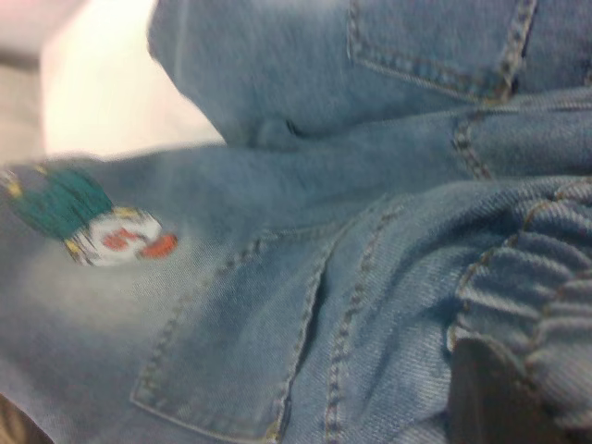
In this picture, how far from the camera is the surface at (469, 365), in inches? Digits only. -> 4.2
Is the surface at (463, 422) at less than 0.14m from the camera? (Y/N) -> Y
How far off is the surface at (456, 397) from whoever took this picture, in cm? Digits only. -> 9.8
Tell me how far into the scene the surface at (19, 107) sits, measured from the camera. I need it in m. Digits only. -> 0.866
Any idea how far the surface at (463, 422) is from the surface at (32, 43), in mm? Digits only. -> 889
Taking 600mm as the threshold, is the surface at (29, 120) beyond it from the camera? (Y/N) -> Y
